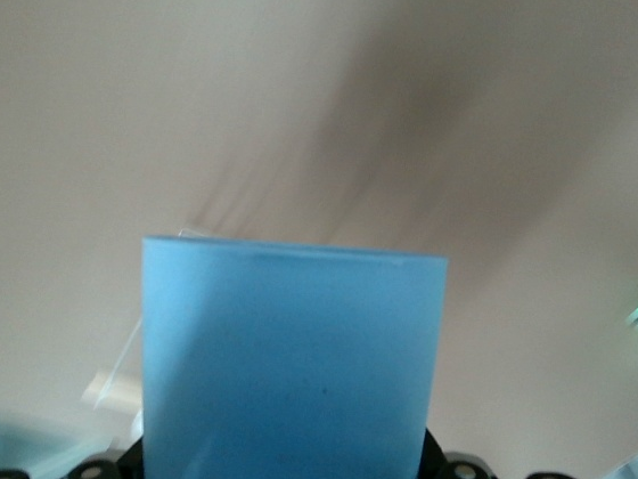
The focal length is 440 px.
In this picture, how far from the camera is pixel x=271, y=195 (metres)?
0.471 m
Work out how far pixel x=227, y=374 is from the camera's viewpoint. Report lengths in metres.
0.097 m
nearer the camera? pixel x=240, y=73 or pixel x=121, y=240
Pixel x=240, y=73
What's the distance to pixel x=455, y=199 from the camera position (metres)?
0.472 m
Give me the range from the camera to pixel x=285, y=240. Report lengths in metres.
0.501 m
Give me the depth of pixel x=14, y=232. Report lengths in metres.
0.497 m
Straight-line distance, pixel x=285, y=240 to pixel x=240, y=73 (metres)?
0.182 m
